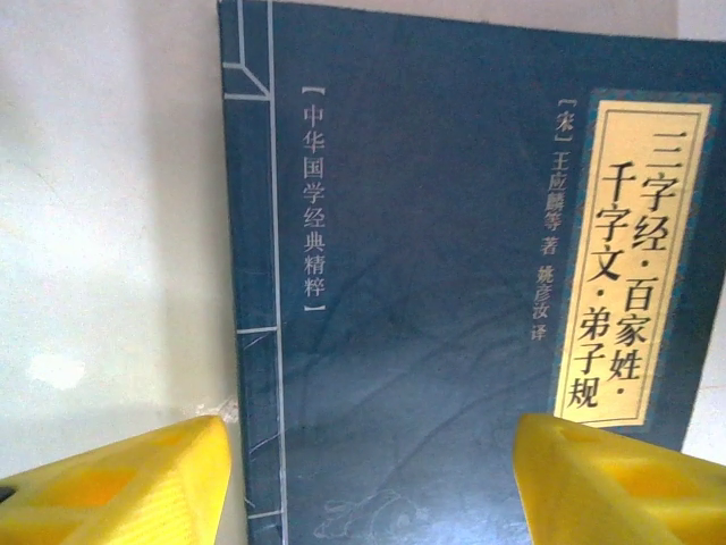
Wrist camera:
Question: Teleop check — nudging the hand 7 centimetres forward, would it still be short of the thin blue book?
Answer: no

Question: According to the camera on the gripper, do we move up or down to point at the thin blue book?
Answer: Up in the wrist-cam view.

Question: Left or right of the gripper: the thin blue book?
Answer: Right, as far as I can tell.

